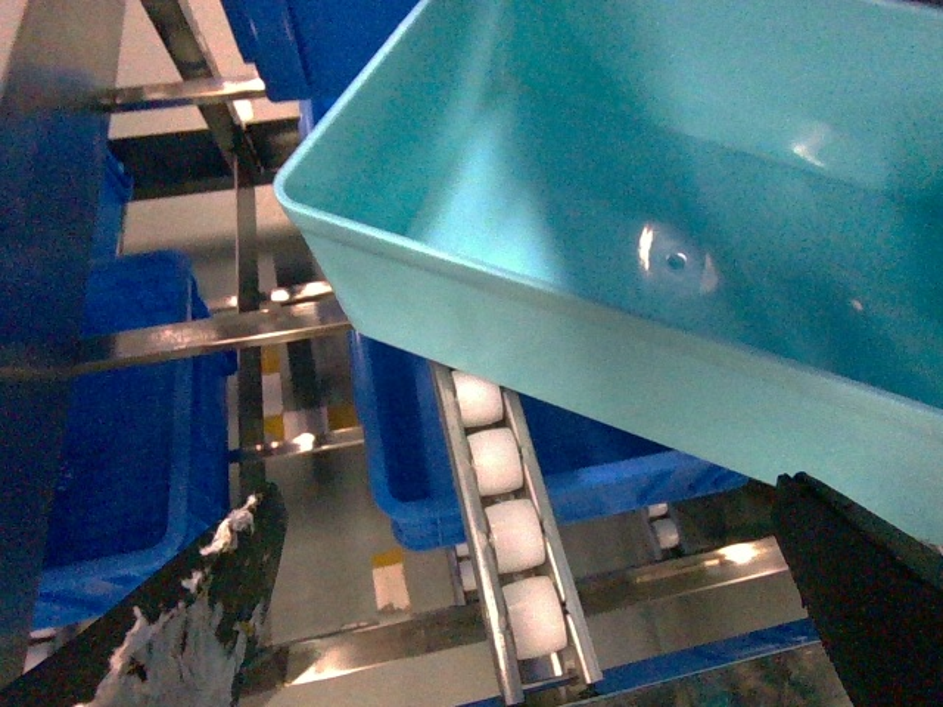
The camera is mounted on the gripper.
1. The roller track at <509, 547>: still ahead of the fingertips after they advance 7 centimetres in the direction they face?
yes
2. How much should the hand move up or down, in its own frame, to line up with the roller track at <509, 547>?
12.6 centimetres down
